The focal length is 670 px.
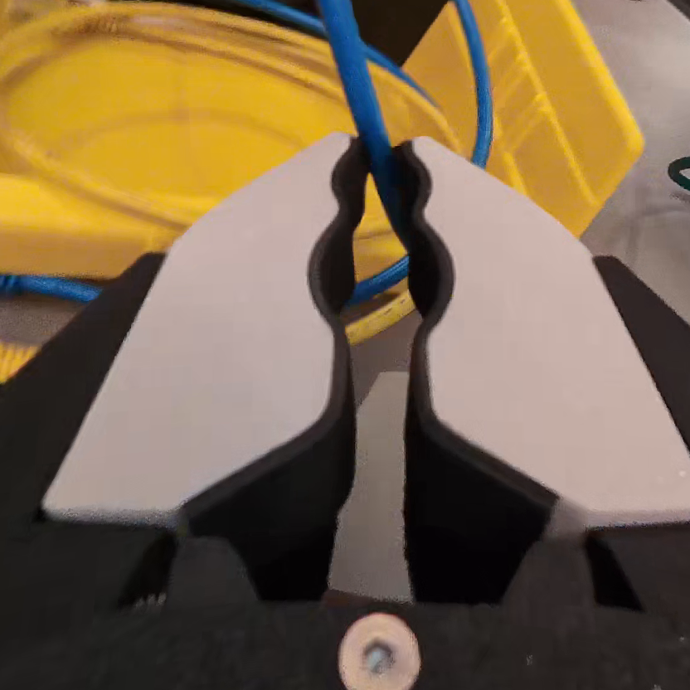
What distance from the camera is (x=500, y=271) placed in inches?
3.55

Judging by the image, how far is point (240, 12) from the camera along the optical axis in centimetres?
28.9

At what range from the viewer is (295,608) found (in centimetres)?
5.8

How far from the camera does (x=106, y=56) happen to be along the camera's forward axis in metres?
0.264

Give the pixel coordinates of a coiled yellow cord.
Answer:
[145, 89]

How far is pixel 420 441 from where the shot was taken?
0.075m

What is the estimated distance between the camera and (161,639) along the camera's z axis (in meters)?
0.057

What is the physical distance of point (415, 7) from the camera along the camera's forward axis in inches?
11.42
